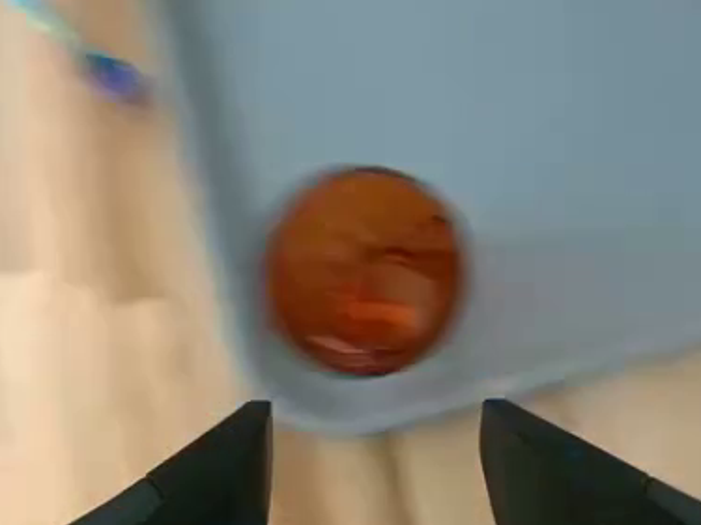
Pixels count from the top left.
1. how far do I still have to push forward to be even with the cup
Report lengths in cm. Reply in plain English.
I'd say 16.4 cm.
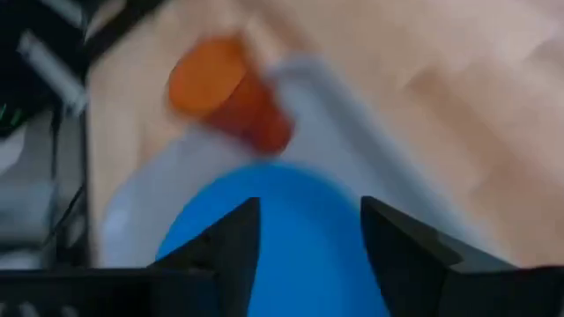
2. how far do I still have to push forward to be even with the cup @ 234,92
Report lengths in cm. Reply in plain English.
I'd say 12.7 cm.
